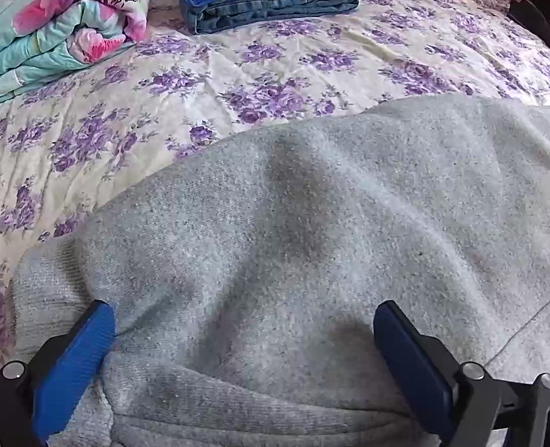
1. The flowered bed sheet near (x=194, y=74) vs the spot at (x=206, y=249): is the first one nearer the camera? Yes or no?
no
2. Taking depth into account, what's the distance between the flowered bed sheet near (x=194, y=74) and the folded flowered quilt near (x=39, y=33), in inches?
8.7in or so.
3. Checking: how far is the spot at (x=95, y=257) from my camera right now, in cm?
Close to 10.9cm.
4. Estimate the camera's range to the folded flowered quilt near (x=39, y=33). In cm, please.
The folded flowered quilt near (x=39, y=33) sits about 24.9cm away.
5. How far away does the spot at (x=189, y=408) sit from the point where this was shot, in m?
About 0.089m from the camera.
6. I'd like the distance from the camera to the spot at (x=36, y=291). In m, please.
I'd say 0.105m.
